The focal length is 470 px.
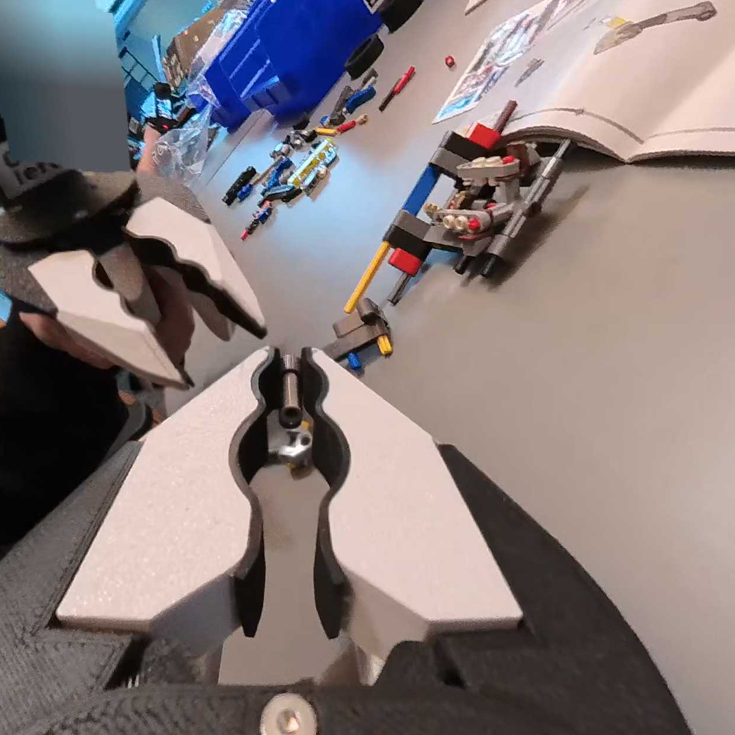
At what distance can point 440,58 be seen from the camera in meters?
0.395

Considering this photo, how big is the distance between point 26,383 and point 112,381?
61 millimetres

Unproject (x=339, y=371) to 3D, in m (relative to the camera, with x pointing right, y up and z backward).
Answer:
(-0.008, -0.002, -0.118)

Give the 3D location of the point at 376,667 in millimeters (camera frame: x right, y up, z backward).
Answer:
(1, -52, -79)

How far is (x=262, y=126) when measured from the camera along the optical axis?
747mm

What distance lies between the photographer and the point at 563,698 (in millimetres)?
58

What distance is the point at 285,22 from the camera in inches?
20.68

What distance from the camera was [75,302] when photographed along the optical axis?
172 millimetres

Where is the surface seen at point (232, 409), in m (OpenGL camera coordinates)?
(-0.030, -0.009, -0.100)

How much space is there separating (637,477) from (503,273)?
0.100 metres

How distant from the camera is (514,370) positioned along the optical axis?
0.572 ft

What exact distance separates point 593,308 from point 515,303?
29mm

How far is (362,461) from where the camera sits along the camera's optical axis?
9.0 cm

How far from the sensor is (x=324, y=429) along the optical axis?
10.1 centimetres

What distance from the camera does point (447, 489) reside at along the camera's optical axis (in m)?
0.086
